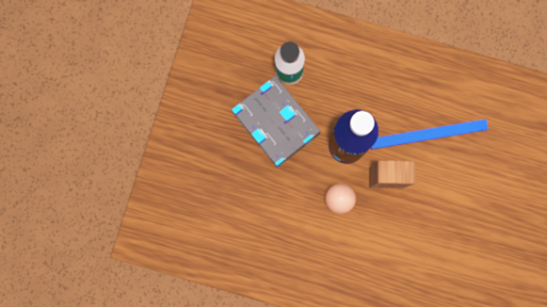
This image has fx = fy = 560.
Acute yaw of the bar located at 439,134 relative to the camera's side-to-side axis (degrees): 9
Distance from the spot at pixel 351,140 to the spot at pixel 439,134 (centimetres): 22.5
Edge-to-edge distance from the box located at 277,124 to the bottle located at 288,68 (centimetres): 0.5
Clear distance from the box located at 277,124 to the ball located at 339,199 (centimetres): 8.1
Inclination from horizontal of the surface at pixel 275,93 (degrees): 0
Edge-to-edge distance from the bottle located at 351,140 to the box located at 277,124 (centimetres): 1.8
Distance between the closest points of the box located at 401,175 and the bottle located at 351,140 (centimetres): 2.1
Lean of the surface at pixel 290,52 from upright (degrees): 90
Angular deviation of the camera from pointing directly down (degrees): 8
